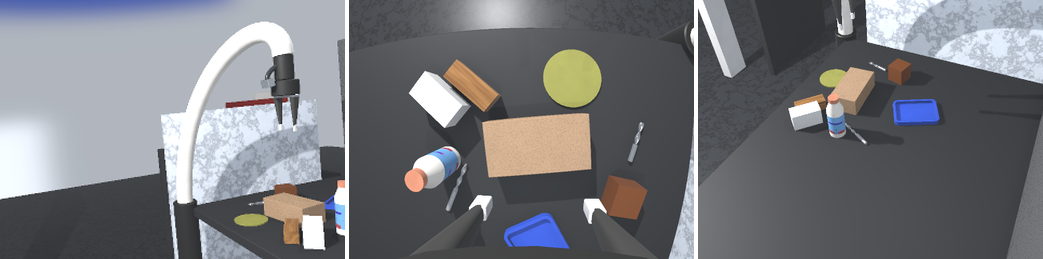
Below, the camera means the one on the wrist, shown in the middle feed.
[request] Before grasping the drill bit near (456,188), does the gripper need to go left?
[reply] yes
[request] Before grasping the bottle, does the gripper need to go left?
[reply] yes
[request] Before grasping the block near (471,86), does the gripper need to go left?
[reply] yes
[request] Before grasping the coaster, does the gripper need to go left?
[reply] no
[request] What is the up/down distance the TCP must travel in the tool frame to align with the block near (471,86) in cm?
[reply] 9.8 cm up
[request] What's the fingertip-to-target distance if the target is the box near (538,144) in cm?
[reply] 21.2 cm
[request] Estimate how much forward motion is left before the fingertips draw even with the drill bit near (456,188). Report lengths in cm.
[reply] 25.9 cm
